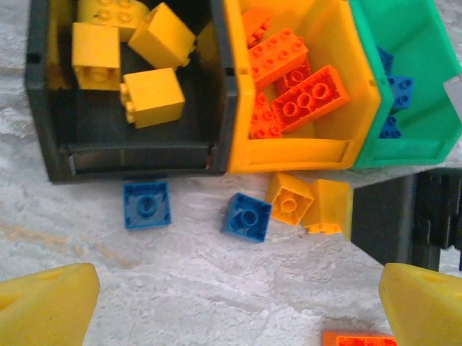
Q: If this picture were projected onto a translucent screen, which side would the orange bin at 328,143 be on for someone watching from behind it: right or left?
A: Left
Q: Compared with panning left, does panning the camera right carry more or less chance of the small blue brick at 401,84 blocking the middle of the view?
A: More
